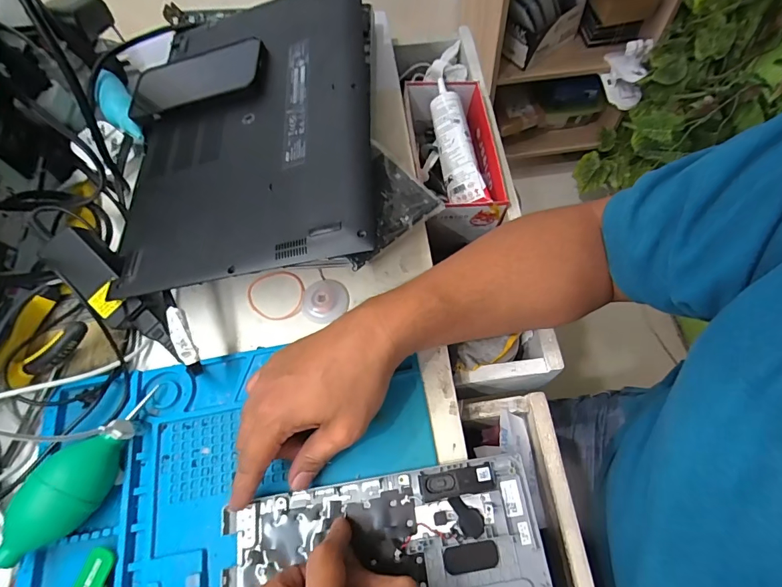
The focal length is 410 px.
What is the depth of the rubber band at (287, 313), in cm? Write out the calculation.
Edges: (246, 295), (304, 295)
Physical span ≈ 5.6 cm
Span in pixels = 304 - 246 = 58 px
Distance = focal length * physical span / span in pixels = 410 * 5.6 / 58 = 39.6 cm
